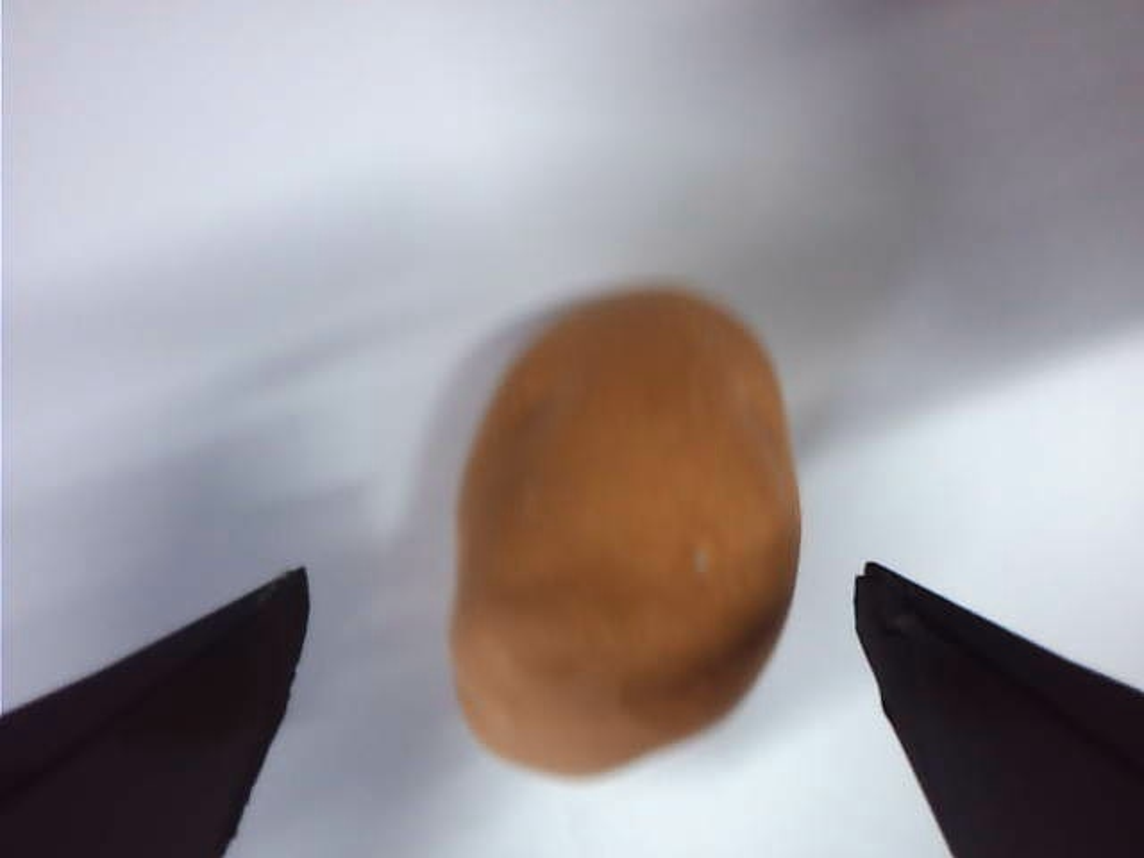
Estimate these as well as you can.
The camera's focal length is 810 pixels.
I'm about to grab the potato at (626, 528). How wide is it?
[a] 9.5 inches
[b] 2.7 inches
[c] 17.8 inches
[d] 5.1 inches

b

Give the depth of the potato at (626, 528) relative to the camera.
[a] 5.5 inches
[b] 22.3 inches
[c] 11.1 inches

a

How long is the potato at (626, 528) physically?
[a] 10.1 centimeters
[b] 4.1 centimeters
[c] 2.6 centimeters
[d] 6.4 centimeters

a

